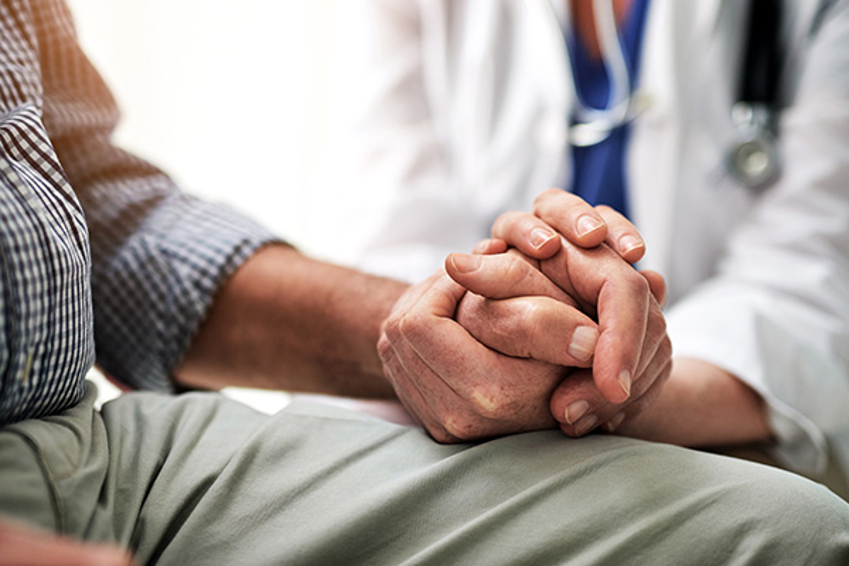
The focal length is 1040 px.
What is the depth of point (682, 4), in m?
0.809
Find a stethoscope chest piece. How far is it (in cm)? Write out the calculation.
Pixel: (754, 146)
Opposite edges: (750, 104), (757, 188)
Span in pixels = √((757 − 750)² + (188 − 104)²) = 84 px
Actual span ≈ 6.5 cm
Distance = focal length × actual span ÷ span in pixels = 1040 × 6.5 ÷ 84 = 80.5 cm
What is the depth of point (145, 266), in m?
0.621
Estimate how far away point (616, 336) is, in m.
0.485
